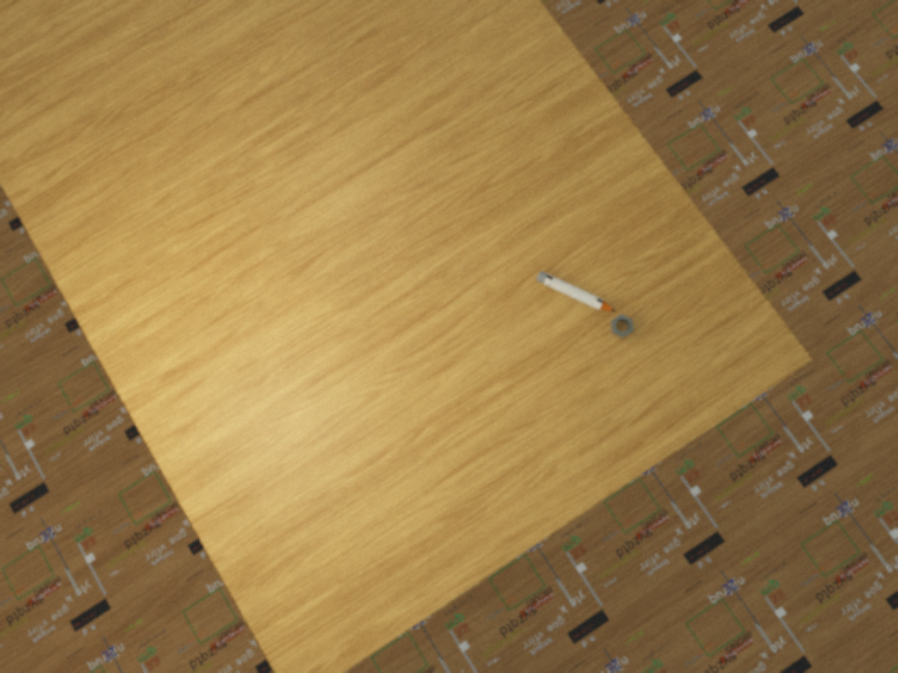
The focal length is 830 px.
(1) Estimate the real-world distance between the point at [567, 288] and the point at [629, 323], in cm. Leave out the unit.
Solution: 8.9
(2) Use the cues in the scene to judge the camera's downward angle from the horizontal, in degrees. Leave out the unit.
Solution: 78
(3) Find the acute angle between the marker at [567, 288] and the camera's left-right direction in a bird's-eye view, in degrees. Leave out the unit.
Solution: 27
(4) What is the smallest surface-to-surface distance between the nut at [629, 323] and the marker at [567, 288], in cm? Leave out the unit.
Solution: 0.7
